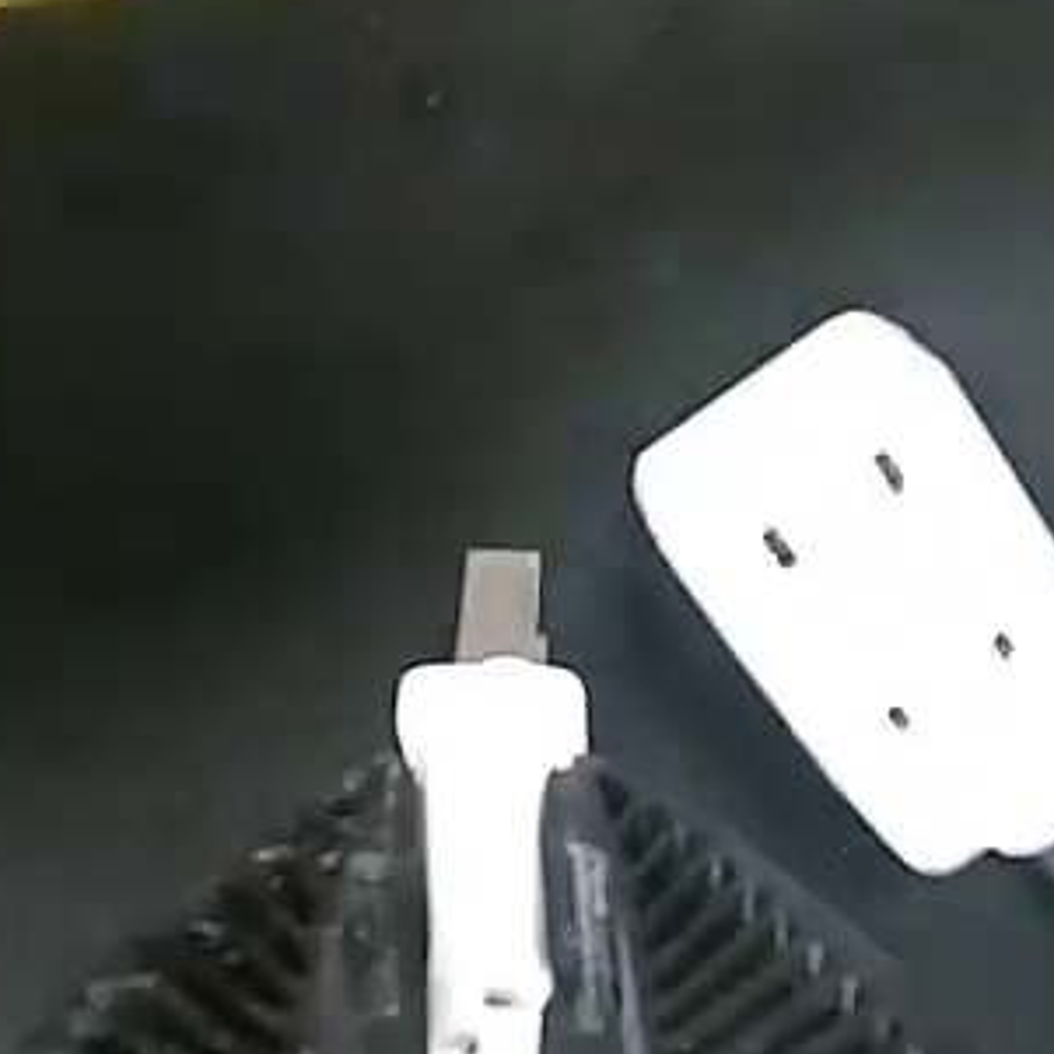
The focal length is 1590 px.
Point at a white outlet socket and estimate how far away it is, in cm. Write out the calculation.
Location: (894, 590)
Endpoints: (772, 699), (1038, 512)
Apparent size = sqrt((1038 - 772)**2 + (699 - 512)**2) = 325 px
True size ~ 3.2 cm
Distance = focal length * true size / apparent size = 1590 * 3.2 / 325 = 15.7 cm
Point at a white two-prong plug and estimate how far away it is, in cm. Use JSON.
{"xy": [488, 943], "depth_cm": 12.5}
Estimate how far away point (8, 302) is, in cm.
14.8
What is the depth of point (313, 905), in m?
0.114
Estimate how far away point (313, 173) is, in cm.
14.7
